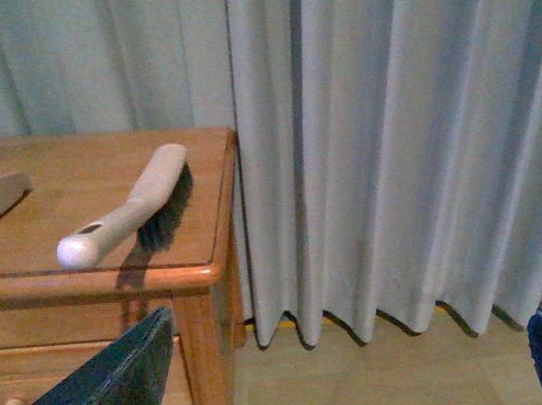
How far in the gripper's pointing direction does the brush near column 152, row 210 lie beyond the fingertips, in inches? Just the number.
11
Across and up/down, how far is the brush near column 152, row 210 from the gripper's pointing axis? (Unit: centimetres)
left by 15, then down by 11
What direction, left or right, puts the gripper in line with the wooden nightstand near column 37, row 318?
left
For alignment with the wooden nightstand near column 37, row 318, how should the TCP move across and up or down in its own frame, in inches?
left by 11, then down by 9
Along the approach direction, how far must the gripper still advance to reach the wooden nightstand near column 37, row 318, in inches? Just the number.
10
